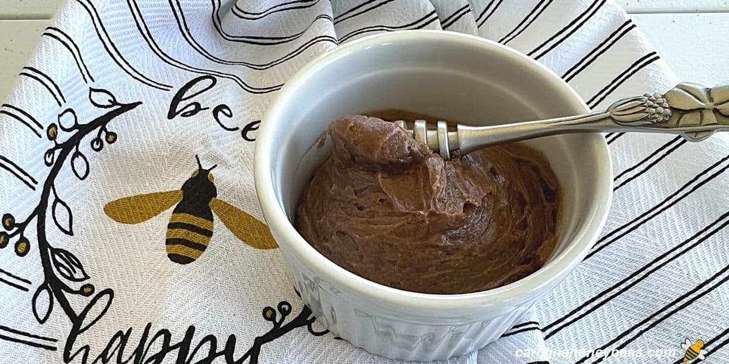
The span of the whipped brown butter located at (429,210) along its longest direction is 6.4 cm.
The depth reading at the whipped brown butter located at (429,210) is 24.4 cm.
